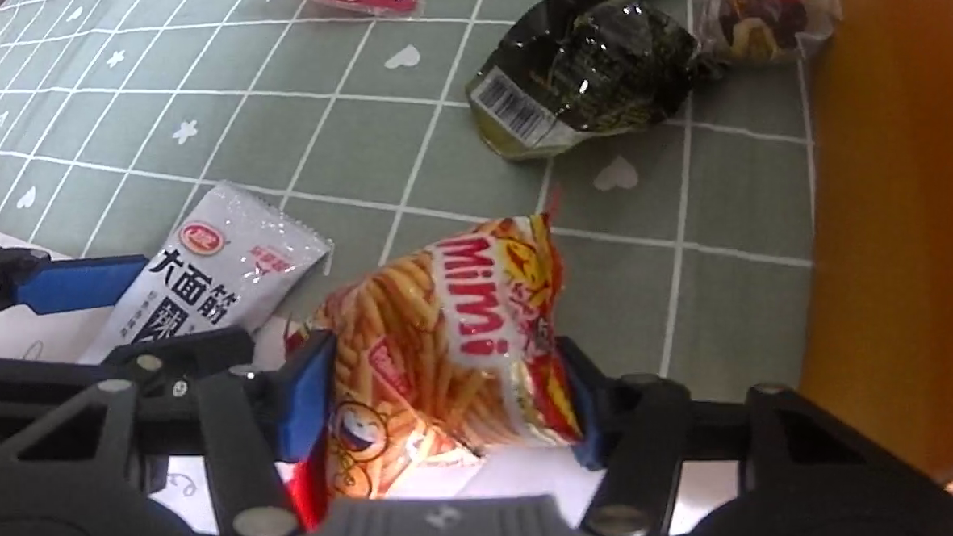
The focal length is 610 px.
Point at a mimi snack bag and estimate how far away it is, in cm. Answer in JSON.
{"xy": [450, 367], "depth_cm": 11.8}
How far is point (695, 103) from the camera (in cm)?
20.9
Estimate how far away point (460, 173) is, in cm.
21.6
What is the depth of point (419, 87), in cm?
24.4
